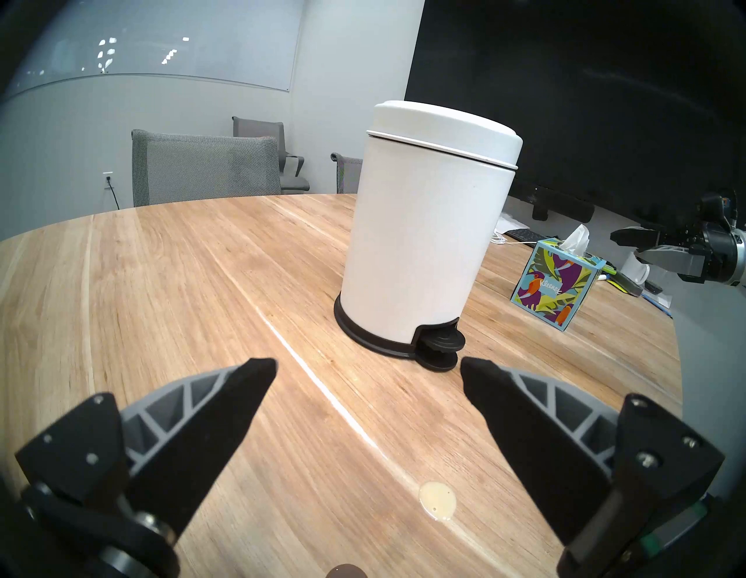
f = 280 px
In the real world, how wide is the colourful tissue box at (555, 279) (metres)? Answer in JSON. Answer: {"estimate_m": 0.112}
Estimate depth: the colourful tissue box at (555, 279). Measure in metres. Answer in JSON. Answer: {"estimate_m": 0.474}
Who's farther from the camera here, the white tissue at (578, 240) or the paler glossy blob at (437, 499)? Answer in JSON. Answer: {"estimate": "white tissue"}
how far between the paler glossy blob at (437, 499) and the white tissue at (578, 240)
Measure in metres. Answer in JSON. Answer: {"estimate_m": 0.465}
